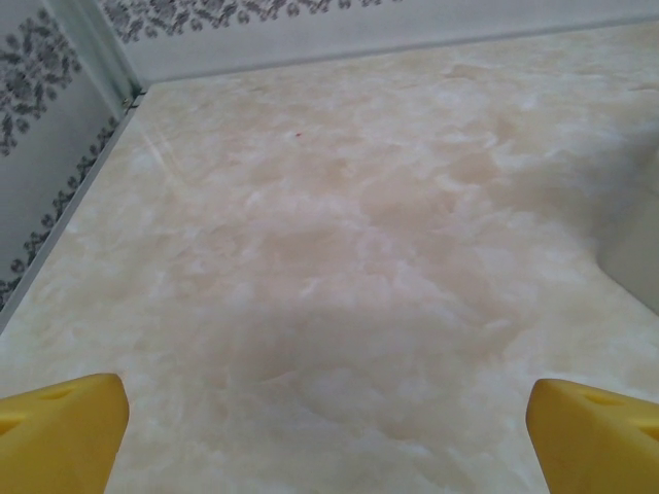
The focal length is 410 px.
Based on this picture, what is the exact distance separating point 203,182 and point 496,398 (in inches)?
11.26

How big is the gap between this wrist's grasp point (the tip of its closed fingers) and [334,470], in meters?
0.134

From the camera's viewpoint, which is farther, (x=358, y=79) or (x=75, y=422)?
(x=358, y=79)

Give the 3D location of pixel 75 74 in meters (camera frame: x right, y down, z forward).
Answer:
(-0.293, -0.209, 0.476)

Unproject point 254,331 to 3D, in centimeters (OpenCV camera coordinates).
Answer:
(-4.4, 5.2, 26.0)

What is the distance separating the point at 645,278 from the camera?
0.720 feet

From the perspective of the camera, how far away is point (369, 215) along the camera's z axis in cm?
30.6

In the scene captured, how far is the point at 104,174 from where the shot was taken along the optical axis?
39.8 centimetres

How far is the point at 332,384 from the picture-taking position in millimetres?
231

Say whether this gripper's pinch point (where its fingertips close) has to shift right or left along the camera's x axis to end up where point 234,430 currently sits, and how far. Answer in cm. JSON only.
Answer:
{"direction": "left", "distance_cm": 5.0}

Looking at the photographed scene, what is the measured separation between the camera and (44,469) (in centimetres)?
6.9

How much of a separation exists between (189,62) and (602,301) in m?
0.515

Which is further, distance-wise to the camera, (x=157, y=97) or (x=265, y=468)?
(x=157, y=97)

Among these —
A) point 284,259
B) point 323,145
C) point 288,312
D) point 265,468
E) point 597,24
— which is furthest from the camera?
point 597,24

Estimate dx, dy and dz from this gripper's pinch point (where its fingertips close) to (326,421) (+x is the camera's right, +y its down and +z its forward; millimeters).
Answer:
(1, 58, 125)

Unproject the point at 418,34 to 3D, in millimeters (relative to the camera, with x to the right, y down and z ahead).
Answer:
(112, -253, 471)

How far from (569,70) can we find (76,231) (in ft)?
1.554

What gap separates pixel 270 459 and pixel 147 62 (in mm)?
510

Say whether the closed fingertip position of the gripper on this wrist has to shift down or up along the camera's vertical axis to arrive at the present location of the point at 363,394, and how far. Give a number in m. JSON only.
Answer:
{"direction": "down", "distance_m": 0.046}

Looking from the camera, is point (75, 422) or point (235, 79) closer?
point (75, 422)

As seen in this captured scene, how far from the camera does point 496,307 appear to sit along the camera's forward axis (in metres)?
0.243

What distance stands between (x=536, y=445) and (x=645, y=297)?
0.190 metres

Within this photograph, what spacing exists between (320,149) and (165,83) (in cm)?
25.9

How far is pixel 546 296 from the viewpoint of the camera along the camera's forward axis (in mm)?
242

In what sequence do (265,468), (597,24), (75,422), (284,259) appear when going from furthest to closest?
1. (597,24)
2. (284,259)
3. (265,468)
4. (75,422)

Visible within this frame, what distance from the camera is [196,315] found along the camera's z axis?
0.276 meters

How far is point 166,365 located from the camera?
25.6cm
